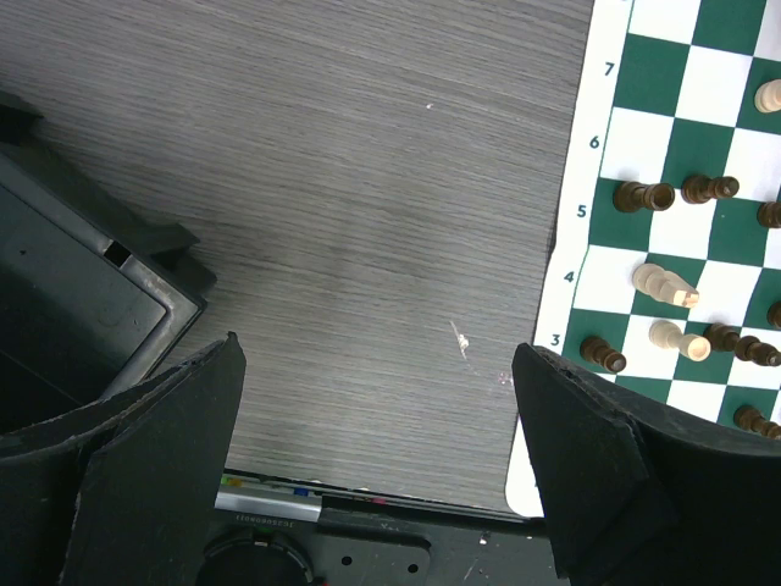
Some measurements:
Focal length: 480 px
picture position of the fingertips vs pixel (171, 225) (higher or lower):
lower
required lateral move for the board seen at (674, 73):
right
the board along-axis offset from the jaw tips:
16.9 centimetres
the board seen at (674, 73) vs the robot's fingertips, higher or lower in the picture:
higher
